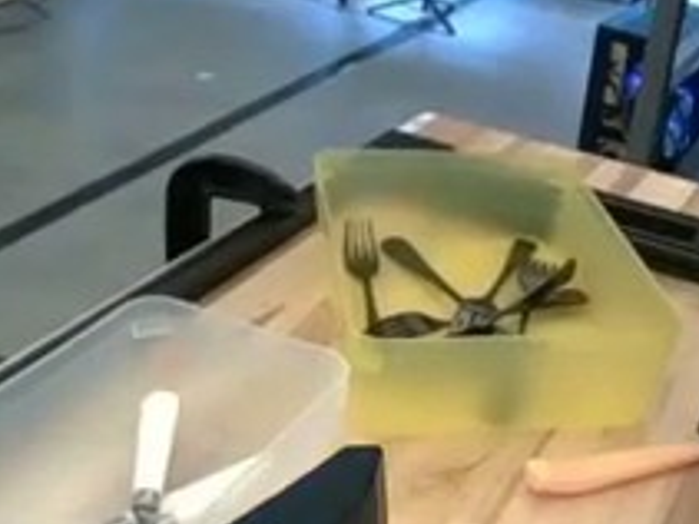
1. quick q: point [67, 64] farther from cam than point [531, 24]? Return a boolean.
False
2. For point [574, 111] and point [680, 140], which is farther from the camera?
Point [574, 111]
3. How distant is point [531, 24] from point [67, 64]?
Roughly 175 cm
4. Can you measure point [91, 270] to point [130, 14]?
Roughly 179 cm
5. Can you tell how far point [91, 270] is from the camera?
Roughly 236 cm
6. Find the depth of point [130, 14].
Roughly 391 cm
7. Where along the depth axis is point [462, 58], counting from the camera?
Roughly 374 cm
